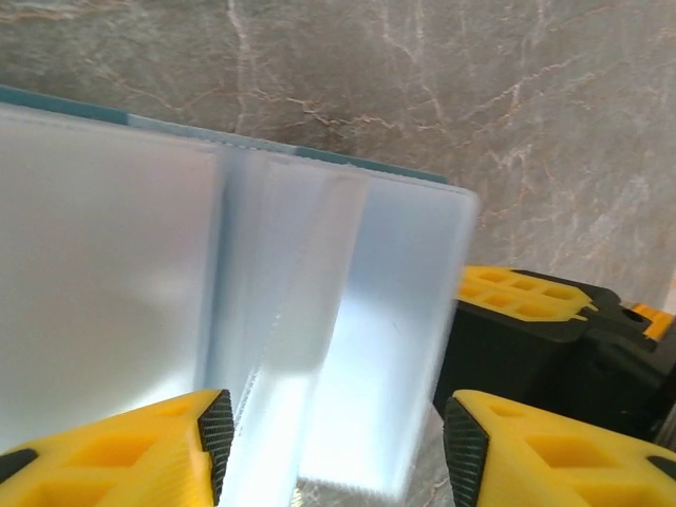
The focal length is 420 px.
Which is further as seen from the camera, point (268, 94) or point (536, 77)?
point (536, 77)

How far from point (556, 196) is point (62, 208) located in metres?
0.241

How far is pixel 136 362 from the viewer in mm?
107

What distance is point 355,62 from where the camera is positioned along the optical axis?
133 millimetres

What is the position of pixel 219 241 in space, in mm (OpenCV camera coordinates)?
(-31, -4, 112)

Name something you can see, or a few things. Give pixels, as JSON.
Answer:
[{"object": "frosted clear sleeve", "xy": [317, 317]}]

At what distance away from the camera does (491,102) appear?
0.181 metres

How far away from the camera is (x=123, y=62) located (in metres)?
0.095

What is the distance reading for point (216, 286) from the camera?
116 millimetres

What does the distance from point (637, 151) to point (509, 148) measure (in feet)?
0.545

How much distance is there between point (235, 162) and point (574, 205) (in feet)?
0.750

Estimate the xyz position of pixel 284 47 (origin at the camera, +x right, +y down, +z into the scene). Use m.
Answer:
(-0.014, -0.059, 0.118)

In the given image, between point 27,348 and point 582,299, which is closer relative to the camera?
point 27,348

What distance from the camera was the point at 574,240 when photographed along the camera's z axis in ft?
0.883

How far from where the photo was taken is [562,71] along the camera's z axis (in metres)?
0.208

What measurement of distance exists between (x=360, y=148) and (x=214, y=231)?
0.061 m

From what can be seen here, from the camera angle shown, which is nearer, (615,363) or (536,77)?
(615,363)

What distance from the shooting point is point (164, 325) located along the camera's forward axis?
0.109 meters
